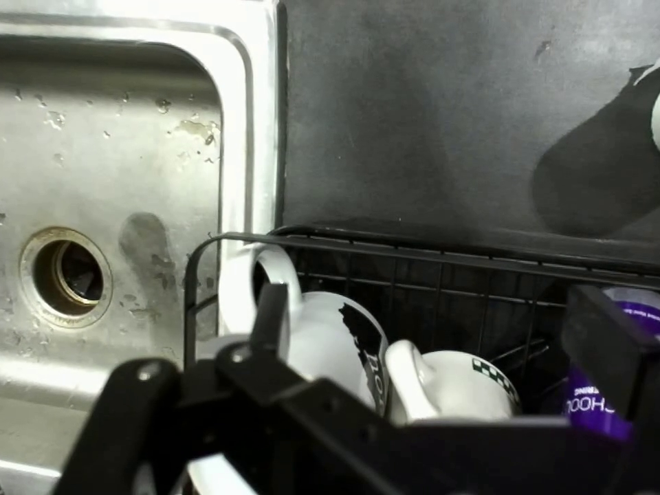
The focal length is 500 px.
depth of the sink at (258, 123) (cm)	34.1
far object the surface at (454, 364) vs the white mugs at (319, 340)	surface at (454, 364)
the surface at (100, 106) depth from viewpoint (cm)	49.9
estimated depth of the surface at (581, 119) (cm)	30.6
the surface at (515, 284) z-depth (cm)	30.5
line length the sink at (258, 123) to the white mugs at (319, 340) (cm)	17.2
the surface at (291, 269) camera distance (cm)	27.6
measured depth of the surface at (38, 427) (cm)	50.5
